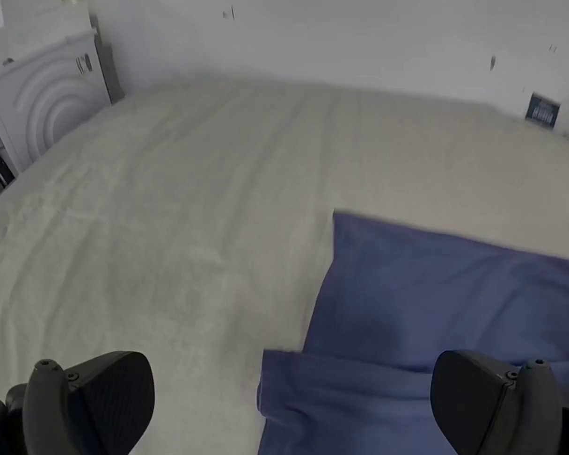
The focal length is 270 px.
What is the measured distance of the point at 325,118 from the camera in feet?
1.852

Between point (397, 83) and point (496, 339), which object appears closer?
point (496, 339)

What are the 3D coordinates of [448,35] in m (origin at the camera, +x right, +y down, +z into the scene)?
(0.560, -0.662, 0.634)

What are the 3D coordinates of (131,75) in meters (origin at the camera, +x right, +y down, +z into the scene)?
(-0.731, -0.715, 0.987)

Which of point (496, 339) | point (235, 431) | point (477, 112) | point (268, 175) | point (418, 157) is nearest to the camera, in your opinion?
point (235, 431)

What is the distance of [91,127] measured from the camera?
66.3cm

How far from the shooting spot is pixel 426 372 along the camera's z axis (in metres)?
0.198

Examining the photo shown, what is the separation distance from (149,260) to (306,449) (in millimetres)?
266

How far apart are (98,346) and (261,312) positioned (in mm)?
186

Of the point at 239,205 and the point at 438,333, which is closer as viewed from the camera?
the point at 438,333

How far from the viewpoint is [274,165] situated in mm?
424

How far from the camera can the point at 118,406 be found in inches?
2.19

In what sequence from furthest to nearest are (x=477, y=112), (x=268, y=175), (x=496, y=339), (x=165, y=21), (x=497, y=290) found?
(x=165, y=21) → (x=477, y=112) → (x=268, y=175) → (x=497, y=290) → (x=496, y=339)

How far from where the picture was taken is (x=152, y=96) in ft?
2.674

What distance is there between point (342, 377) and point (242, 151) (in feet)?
1.295

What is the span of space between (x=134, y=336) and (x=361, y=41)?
1.001m

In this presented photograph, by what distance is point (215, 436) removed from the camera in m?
0.172

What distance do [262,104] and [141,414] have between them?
2.323ft

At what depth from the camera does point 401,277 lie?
0.886 feet

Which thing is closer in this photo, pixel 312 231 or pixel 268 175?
pixel 312 231

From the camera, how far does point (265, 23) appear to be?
762 millimetres

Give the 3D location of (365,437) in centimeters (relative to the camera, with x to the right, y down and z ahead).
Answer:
(6.4, 17.3, 16.6)

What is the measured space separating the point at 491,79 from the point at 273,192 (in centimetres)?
97.9
